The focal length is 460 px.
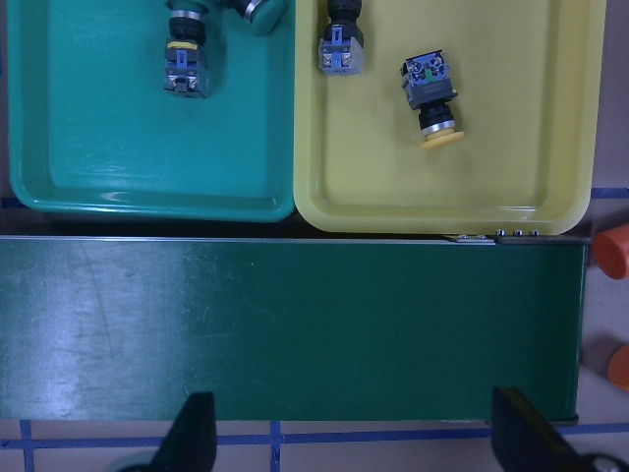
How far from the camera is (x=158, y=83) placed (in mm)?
411

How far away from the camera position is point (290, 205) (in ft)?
1.319

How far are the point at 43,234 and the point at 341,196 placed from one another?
0.914 feet

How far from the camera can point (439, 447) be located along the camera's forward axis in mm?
459

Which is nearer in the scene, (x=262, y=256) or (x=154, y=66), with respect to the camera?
(x=262, y=256)

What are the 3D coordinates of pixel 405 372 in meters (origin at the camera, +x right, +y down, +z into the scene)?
(0.072, 0.111, 0.373)

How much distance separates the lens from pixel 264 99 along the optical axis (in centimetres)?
41.5

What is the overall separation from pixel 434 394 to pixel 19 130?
417 mm

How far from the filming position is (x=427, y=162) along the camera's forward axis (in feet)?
1.395

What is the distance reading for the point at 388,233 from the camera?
0.406 m

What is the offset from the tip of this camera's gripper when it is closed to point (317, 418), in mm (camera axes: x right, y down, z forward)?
(-11, 92, 214)

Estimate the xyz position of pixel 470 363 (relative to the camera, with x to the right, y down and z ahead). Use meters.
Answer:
(0.125, 0.104, 0.373)

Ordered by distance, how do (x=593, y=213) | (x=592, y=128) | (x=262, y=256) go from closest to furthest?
(x=262, y=256), (x=592, y=128), (x=593, y=213)

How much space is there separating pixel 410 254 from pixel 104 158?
0.936 feet

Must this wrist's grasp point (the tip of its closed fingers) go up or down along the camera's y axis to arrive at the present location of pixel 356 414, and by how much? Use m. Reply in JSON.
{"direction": "down", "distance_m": 0.089}

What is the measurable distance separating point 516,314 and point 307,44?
282 millimetres

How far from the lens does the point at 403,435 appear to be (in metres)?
0.455

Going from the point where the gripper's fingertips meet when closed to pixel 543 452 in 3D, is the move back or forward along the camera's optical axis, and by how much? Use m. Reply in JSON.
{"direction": "back", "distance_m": 0.049}

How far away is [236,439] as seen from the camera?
0.451 meters

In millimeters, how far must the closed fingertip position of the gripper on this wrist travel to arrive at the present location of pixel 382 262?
211

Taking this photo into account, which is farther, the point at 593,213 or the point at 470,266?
the point at 593,213

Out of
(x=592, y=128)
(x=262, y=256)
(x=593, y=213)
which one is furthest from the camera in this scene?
(x=593, y=213)

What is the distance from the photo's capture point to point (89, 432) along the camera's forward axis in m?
0.446

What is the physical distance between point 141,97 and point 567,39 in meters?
0.385

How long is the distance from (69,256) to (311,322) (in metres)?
0.196

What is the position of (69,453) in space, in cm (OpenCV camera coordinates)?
(-24.4, 21.5, 44.9)

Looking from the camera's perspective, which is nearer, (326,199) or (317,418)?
(317,418)
